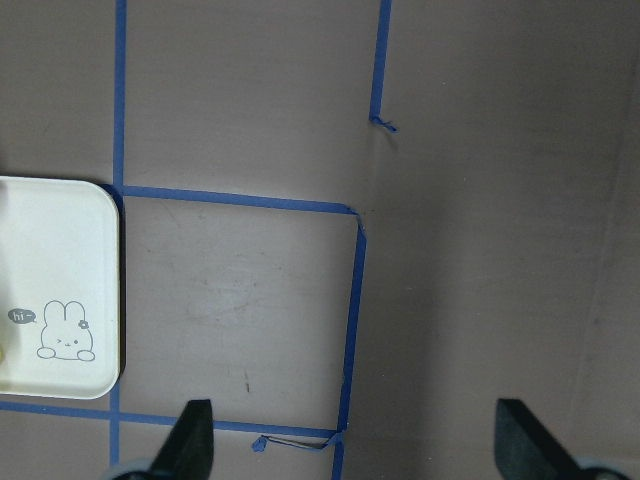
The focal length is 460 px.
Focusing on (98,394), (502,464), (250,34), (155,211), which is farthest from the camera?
(98,394)

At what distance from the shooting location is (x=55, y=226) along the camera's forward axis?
452mm

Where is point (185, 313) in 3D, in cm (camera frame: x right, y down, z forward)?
(-13.8, 7.2, 46.8)

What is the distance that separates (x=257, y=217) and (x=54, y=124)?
0.209 m

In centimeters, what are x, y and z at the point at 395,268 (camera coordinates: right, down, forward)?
(7.2, 2.6, 45.9)

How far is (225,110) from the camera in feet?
1.425

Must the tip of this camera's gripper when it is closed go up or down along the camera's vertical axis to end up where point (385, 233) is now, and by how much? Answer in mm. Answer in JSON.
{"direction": "up", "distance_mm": 66}

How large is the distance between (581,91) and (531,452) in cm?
41.1

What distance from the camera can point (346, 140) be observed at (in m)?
0.438

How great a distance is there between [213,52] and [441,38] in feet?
0.685

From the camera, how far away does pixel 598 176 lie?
1.454ft

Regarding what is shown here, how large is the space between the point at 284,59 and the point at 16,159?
0.897 feet

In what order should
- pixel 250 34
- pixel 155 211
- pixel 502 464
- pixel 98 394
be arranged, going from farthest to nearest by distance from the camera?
pixel 98 394
pixel 155 211
pixel 250 34
pixel 502 464

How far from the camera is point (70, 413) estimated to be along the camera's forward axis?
0.487 m

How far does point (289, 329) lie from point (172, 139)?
217 millimetres

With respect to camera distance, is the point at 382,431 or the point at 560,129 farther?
the point at 382,431

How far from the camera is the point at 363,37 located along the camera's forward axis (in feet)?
1.388

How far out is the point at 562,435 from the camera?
19.25 inches

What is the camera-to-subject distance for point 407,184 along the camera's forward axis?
0.445m

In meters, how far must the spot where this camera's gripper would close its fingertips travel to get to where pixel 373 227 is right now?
0.303

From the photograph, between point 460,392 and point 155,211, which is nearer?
point 155,211

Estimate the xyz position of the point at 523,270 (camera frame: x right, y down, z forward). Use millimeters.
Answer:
(199, 28, 459)

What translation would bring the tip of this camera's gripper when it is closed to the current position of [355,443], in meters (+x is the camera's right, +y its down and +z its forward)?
(0.022, 0.156, 0.331)

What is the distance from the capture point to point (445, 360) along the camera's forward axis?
0.475 meters

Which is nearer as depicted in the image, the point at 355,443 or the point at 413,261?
the point at 413,261

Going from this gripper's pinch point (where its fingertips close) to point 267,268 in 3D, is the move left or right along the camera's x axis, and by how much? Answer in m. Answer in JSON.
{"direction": "left", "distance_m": 0.067}

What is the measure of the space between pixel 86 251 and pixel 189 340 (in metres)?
0.134
